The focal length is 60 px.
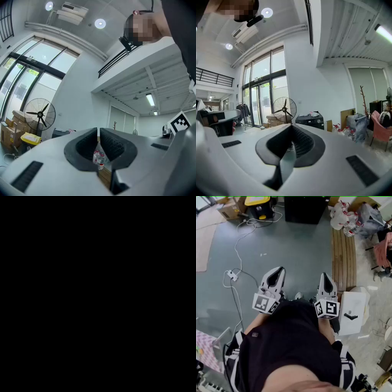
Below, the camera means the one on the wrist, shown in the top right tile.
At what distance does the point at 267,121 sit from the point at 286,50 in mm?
3891

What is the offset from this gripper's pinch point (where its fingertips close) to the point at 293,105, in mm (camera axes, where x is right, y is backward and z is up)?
(-8, -1920, -227)

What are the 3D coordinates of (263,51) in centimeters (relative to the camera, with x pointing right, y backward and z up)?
(-205.3, -304.9, 319.2)

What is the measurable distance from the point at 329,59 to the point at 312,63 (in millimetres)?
714

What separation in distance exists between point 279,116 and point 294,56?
270.2cm

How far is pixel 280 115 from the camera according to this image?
2180 millimetres

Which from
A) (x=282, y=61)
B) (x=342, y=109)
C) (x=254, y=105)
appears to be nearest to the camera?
(x=342, y=109)

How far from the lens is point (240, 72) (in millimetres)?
3447

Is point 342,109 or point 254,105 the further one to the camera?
point 254,105

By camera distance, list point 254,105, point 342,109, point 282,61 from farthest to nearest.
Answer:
1. point 254,105
2. point 282,61
3. point 342,109

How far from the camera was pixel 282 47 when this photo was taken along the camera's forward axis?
2.93 m

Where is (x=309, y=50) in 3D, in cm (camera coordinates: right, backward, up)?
(72.6, -210.1, 210.0)

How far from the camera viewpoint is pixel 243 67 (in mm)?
3693

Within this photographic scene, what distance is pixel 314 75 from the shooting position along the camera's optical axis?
2056mm

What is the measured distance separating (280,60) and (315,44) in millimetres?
2294

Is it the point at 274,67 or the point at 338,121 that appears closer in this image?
the point at 338,121

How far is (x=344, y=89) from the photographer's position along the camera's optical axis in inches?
70.10

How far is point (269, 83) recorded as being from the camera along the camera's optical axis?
291.7cm

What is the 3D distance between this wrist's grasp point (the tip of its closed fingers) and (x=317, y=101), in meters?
2.10

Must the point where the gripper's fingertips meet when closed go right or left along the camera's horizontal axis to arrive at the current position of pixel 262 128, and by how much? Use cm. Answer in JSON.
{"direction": "left", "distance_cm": 116.6}

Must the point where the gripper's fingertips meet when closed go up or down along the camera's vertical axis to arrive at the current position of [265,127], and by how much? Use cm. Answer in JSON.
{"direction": "down", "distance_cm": 108.7}

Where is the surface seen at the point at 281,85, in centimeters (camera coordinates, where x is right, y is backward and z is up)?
(-62.0, -280.4, 62.2)

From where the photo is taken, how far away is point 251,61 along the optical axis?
3.59 m

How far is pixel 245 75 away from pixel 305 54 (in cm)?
480.4

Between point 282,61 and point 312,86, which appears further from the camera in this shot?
point 282,61

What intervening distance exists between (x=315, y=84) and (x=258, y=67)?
12.848ft

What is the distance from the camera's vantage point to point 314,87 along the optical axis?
205.3 cm
